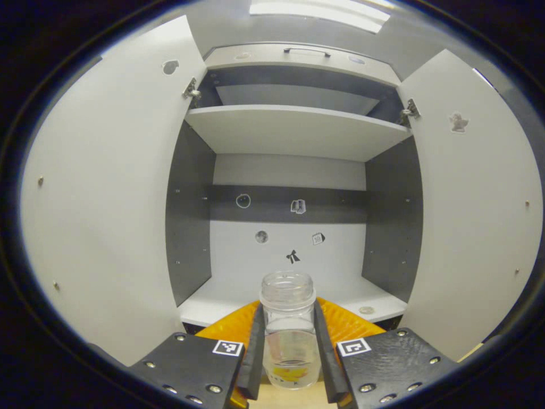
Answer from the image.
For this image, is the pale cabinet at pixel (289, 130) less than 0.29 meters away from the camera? No.
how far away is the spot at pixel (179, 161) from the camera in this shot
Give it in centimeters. 33.2 centimeters.
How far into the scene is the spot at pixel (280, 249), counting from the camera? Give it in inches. 21.9 inches.
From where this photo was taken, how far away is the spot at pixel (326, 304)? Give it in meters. 0.112 meters.
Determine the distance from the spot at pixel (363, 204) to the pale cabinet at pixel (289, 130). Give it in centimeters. 37.0 centimeters.
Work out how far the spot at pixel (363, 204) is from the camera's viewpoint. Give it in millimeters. 558 millimeters.
